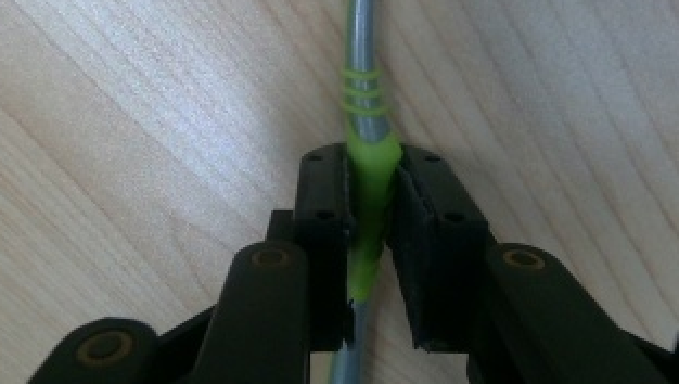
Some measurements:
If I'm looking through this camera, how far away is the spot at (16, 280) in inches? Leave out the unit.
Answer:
4.6
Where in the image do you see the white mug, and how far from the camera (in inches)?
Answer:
Not visible
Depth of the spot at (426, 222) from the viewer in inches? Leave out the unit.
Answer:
2.9
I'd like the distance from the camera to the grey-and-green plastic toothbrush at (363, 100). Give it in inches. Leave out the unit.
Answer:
3.5
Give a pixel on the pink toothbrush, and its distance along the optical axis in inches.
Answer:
Not in this picture
